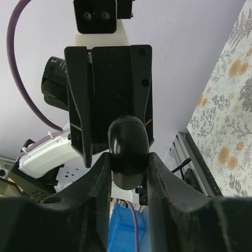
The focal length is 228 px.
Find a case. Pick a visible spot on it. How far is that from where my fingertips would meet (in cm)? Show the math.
Where the fingertips would meet: at (130, 156), depth ~ 14.9 cm
Case: at (128, 149), depth ~ 12.7 cm
Ahead = object depth - fingertip depth = 12.7 - 14.9 = -2.2 cm
Right of the fingertips ~ -0.1 cm
Down from the fingertips ~ -0.6 cm
Distance = sqrt(ahead**2 + right**2 + down**2) = sqrt((-2.2)**2 + (-0.1)**2 + (-0.6)**2) = 2.3 cm
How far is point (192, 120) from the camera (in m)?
0.72
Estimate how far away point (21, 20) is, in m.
0.65
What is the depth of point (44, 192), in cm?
49.8
